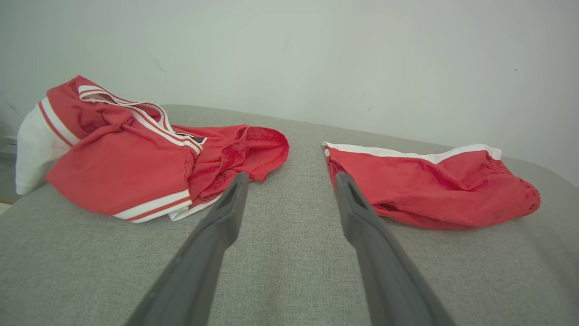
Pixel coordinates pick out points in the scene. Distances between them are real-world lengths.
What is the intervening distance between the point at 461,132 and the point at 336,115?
1.324ft

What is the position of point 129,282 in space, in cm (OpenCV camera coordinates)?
(-12.2, 9.8, 16.6)

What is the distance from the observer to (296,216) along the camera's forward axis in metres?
0.23

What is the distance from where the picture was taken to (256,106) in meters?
0.61

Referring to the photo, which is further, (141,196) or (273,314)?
(141,196)

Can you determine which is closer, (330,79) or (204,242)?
(204,242)

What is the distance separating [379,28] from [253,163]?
0.47 meters

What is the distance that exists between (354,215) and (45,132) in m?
0.30

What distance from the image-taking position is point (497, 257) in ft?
0.77

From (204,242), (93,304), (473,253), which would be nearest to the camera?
(204,242)

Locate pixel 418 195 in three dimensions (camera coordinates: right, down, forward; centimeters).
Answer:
(14.2, 4.3, 23.7)

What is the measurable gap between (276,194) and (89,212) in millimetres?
184

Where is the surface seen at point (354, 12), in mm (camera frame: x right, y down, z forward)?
(152, -325, 494)

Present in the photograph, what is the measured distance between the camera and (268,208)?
235 millimetres

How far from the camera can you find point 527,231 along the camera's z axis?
27.7cm

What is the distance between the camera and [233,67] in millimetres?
549

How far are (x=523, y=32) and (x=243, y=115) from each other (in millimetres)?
728

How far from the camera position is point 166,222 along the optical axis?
0.21m

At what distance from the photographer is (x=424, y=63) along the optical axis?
0.56 m

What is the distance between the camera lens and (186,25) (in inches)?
19.50

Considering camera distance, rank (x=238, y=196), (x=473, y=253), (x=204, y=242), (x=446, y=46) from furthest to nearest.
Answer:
(x=446, y=46) > (x=473, y=253) > (x=238, y=196) > (x=204, y=242)

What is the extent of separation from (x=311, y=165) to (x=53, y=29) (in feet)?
2.23

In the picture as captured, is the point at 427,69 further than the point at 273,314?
Yes
